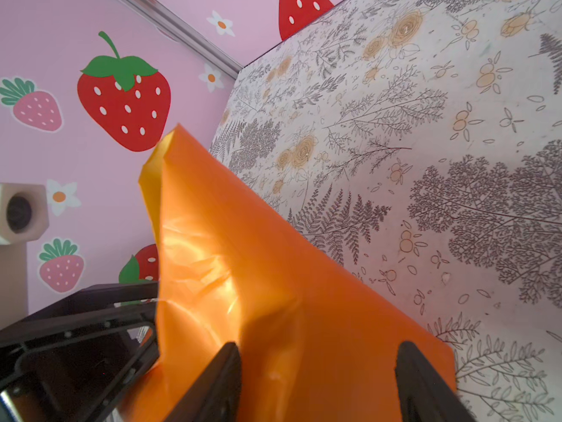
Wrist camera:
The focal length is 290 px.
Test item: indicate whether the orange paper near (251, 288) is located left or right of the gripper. Should be left.
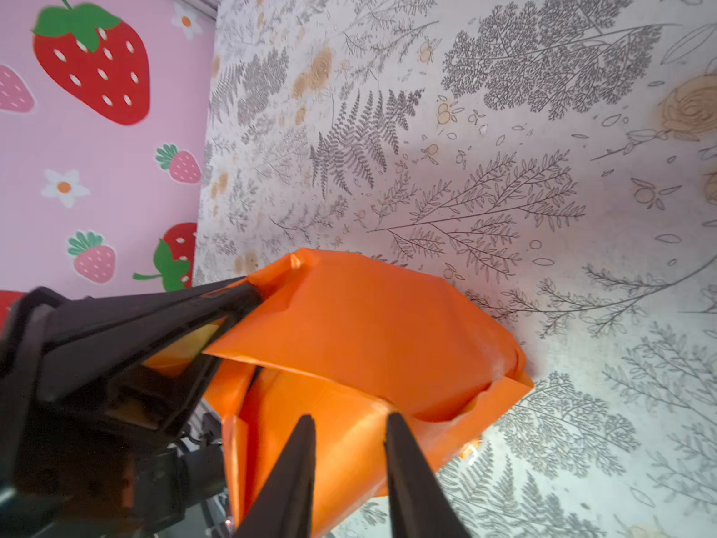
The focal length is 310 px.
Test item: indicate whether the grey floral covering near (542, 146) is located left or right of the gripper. Should be right.
